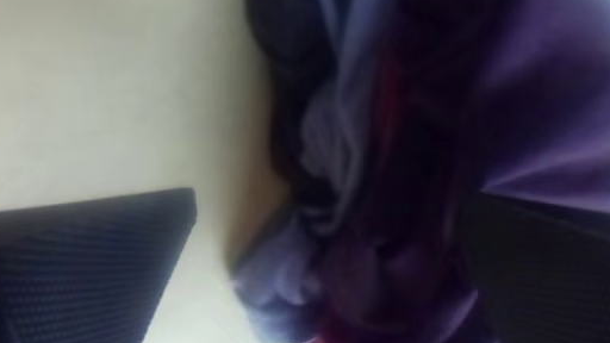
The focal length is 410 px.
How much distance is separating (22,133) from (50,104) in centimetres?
1.5

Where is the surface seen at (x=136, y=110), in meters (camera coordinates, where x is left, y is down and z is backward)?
(0.063, -0.021, -0.143)

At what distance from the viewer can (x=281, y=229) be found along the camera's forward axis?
7.42 inches

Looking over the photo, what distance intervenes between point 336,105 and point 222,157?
0.053m

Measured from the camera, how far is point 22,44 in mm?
109

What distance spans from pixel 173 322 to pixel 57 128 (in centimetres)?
9.0

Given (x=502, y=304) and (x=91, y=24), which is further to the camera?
(x=91, y=24)

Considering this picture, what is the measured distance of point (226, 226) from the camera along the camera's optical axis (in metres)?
0.175

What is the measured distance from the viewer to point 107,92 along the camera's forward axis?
134 millimetres

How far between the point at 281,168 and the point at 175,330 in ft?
0.292

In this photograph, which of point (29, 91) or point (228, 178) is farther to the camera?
point (228, 178)

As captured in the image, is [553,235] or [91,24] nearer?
[553,235]

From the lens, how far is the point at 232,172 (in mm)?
175

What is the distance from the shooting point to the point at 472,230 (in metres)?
0.092

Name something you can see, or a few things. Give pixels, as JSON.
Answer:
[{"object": "dark purple-looking cloth", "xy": [565, 73]}]

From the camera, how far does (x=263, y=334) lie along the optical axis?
0.621ft

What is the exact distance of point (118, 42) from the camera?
0.134 metres

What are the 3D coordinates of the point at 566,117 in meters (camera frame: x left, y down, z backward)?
(-0.074, -0.012, -0.098)
